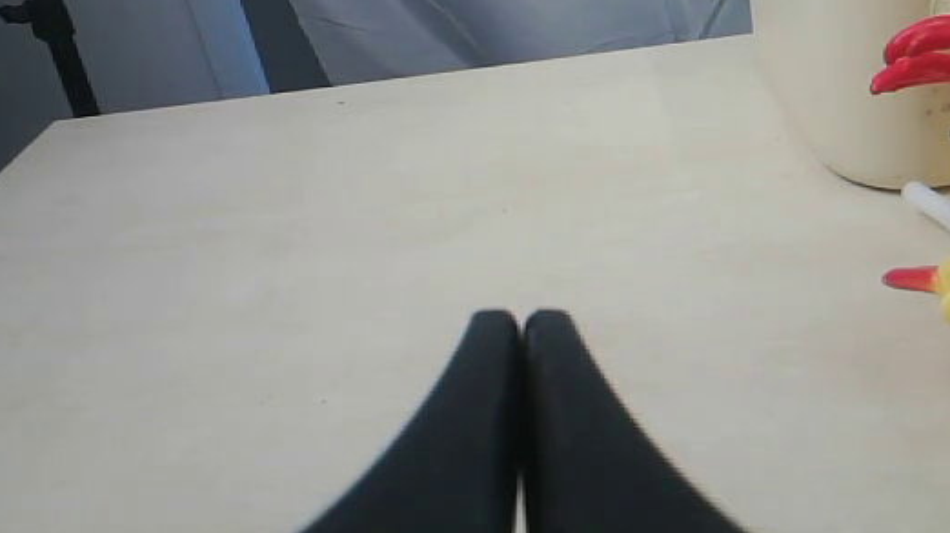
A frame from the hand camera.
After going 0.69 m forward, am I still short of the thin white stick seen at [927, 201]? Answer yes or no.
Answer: no
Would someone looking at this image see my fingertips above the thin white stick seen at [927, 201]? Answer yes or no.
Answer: No.
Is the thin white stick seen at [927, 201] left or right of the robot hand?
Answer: Easy: right.
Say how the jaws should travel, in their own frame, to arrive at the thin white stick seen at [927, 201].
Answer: Shift 0.206 m to the right, 0.119 m down and 0.313 m forward.
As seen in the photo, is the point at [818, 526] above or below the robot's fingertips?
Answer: The point at [818, 526] appears below the robot's fingertips in the photo.
